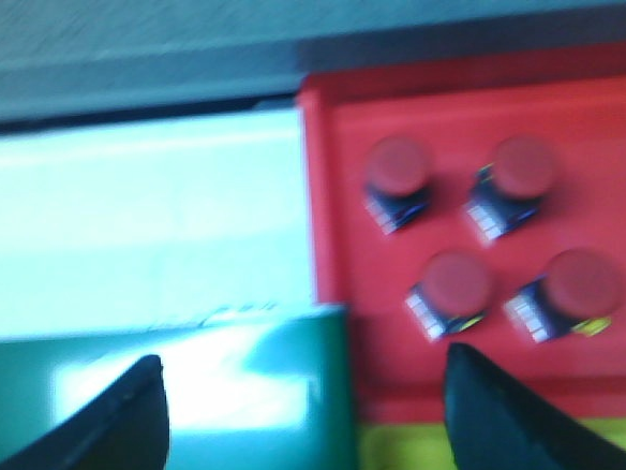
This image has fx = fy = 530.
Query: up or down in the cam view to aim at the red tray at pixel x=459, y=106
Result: up
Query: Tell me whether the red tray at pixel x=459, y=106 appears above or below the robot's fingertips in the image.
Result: above
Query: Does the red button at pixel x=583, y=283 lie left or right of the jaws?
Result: right
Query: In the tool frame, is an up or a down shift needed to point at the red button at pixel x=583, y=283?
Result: down
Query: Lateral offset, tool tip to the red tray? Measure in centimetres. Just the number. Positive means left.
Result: -11.3
